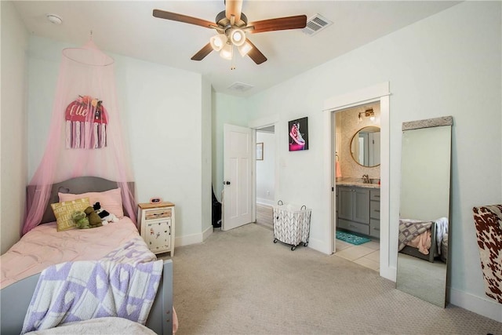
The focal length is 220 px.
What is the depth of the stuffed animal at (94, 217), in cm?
236.7
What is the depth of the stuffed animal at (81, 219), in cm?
228.9
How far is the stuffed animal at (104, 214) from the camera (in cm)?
252.1
